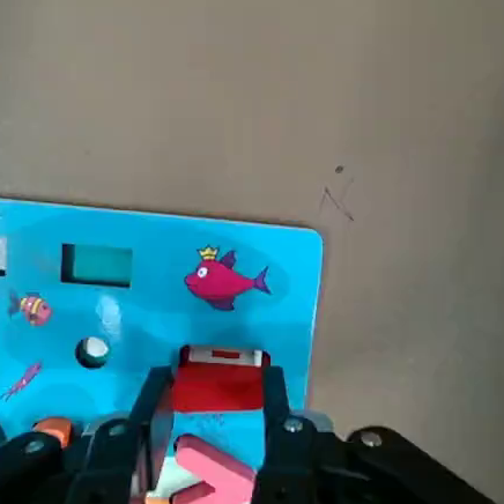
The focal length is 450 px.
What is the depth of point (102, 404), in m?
0.180
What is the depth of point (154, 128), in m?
0.169
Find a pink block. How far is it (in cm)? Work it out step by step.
Location: (231, 477)
Edges: (205, 481), (223, 453)
Size in pixels = √((223 - 205)² + (481 - 453)²) = 33 px
Physical size ≈ 1.2 cm
Distance = focal length × physical size / size in pixels = 450 × 1.2 / 33 = 16.4 cm
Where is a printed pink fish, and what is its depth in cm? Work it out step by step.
Location: (36, 309)
Edges: (9, 308), (51, 310)
Size in pixels = √((51 - 9)² + (310 - 308)²) = 42 px
Physical size ≈ 1.6 cm
Distance = focal length × physical size / size in pixels = 450 × 1.6 / 42 = 17.1 cm
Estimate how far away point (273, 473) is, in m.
0.084
